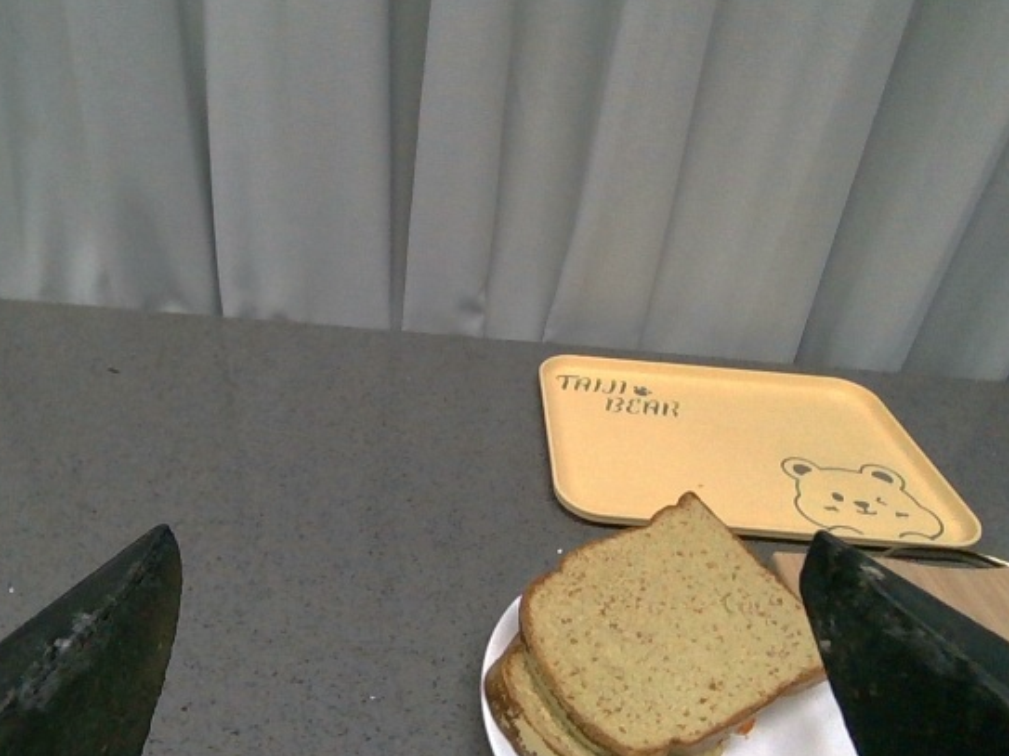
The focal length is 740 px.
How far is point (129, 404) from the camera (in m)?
0.629
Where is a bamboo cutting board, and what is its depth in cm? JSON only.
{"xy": [972, 591], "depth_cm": 47.8}
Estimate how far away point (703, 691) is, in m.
0.341
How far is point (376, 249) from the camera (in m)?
0.711
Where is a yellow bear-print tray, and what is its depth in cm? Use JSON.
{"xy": [792, 454], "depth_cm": 61.6}
